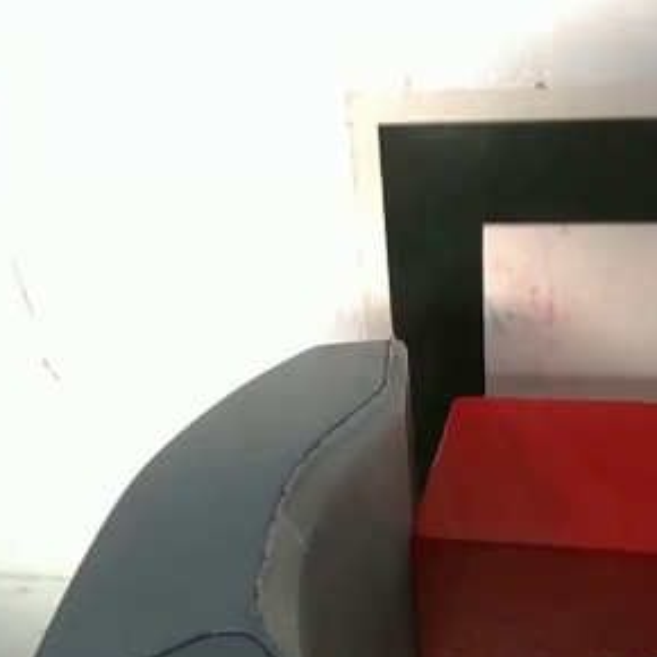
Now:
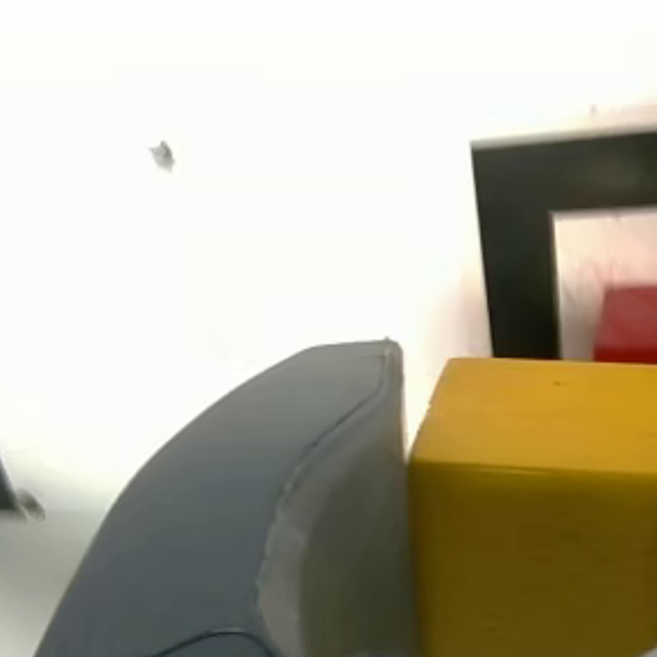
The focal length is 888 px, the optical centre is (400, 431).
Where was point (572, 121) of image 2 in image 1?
[513, 103]
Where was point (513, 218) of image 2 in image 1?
[432, 228]
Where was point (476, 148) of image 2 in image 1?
[386, 130]
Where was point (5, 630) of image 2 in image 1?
out of view
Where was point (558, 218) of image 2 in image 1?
[489, 231]
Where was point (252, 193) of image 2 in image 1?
[89, 175]
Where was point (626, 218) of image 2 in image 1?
[576, 234]
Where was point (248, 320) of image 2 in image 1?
[85, 339]
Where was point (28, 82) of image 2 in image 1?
out of view
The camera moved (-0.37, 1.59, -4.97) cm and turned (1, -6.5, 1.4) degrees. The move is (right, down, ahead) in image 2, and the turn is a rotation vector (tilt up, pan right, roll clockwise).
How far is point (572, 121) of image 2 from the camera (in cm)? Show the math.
In image 1: (513, 103)
Lens distortion: small
With the camera's turn undone = (513, 103) rotated by (-1, 6.5, -1.4) degrees = (608, 110)
Shift in x = 608 - 572 = 36 px
Pixels from centre = 608 - 400 = 208 px
Depth = (focal length · move right - pixels from centre · move ahead) / shift = (888 · (-0.37) - 208 · (-4.97)) / 36 = (-328.56 - (-1033.76)) / 36 = 705.2 / 36 = 19.6 cm
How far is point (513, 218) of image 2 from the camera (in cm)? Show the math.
In image 1: (432, 228)
Lens distortion: small
With the camera's turn undone = (432, 228) rotated by (-1, 6.5, -1.4) degrees = (529, 240)
Shift in y = 240 - 218 = 22 px
Pixels from centre = 240 - 431 = -191 px
Depth = (focal length · move down - pixels from centre · move ahead) / shift = (888 · 1.59 - (-191) · (-4.97)) / 22 = (1411.92 - 949.27) / 22 = 462.65 / 22 = 21.0 cm
